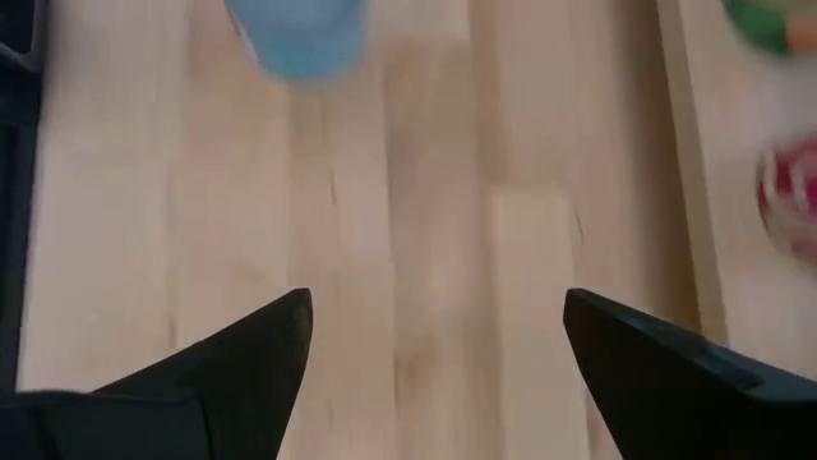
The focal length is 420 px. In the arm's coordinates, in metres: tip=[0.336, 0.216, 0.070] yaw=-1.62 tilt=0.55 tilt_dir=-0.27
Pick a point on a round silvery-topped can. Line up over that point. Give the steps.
Round silvery-topped can: pixel (299, 56)
Going straight down, the gripper lands at: (405, 305)
Offset right in the image ≈ -0.050 m
Offset up in the image ≈ 0.109 m
Image right, in the arm's axes = (cos(yaw), sin(yaw)) = (cos(-1.62), sin(-1.62)) = (-0.049, -0.999)
Image up, in the arm's axes = (-sin(yaw), cos(yaw)) = (0.999, -0.049)
Move = offset right * image right + offset up * image up = -0.050 * (-0.049, -0.999) + 0.109 * (0.999, -0.049) = (0.111, 0.045) m
Goal = tip + move = (0.336, 0.216) + (0.111, 0.045) = (0.447, 0.261) m
Length of the move = sqrt(0.111^2 + 0.045^2) = 0.120 m
Lined up before the move (within 0.02 m)? 0.120 >= 0.02, so no
